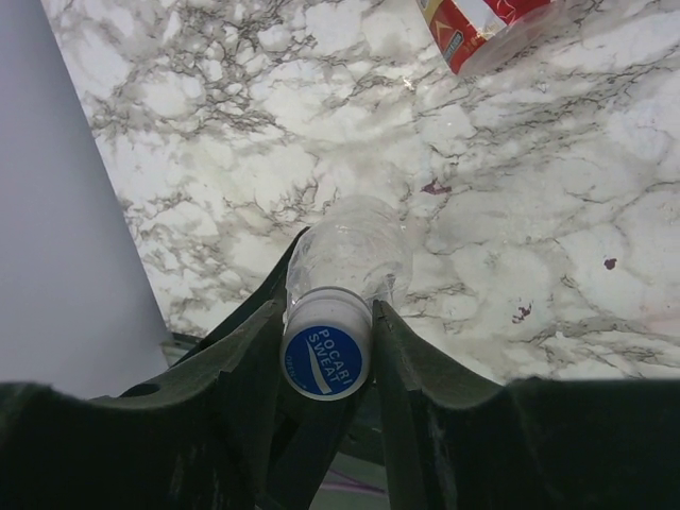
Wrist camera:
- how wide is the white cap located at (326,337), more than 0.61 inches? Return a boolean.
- True
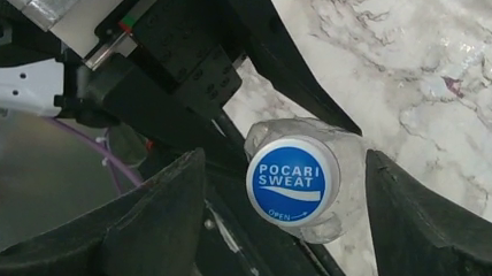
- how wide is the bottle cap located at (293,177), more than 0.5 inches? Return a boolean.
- True
